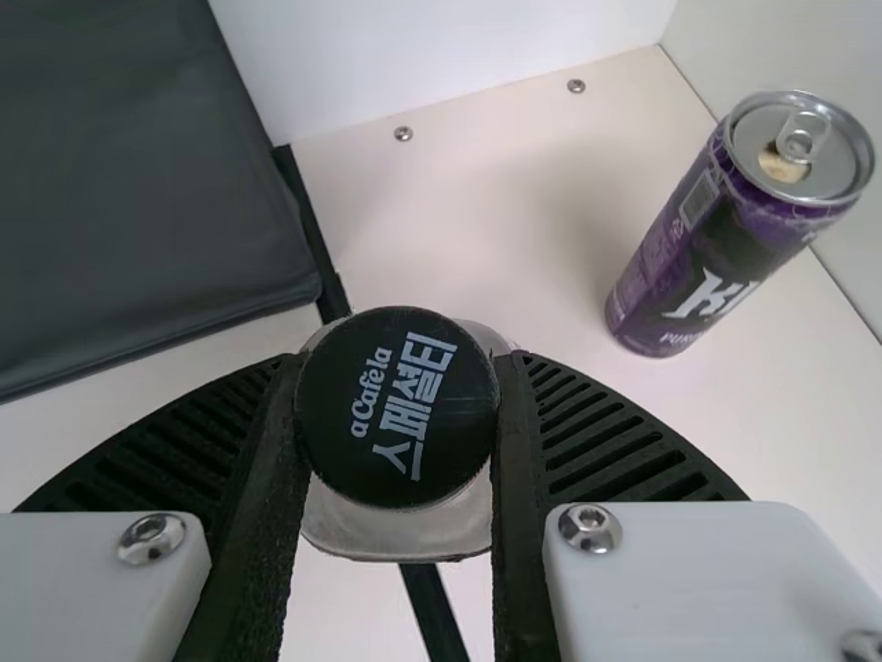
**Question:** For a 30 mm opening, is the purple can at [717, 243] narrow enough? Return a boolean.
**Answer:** False

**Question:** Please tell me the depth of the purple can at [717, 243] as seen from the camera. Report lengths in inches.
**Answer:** 8.7 in

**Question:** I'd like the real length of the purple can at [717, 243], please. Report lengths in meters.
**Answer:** 0.157 m

